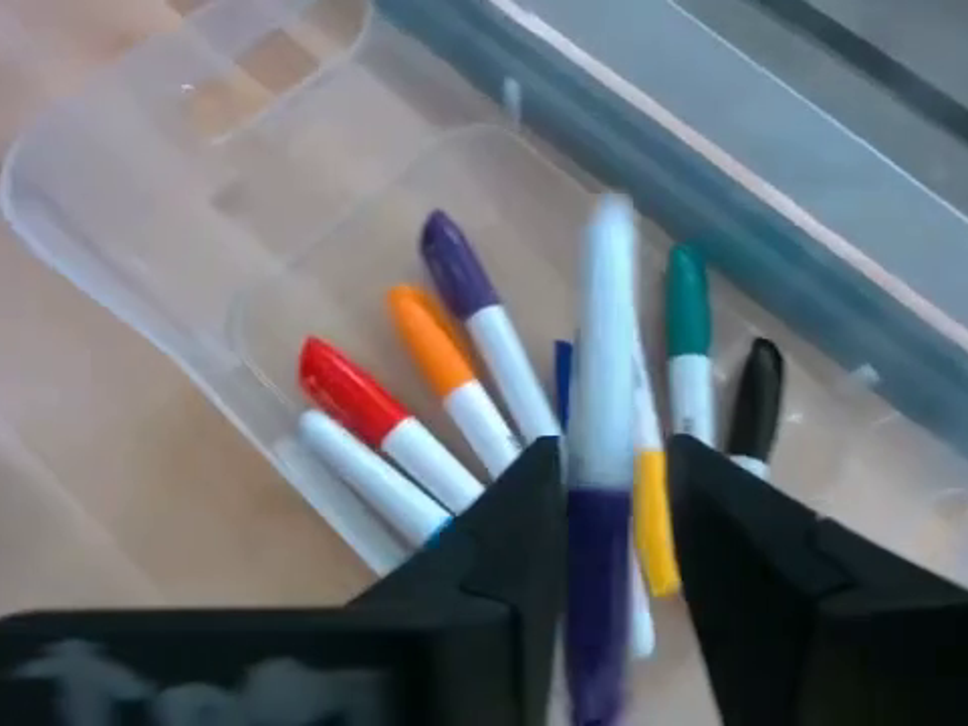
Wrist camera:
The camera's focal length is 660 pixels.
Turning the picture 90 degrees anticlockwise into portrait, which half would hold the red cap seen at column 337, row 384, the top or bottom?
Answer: bottom
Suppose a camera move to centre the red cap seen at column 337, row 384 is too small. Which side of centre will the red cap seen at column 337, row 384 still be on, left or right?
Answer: left
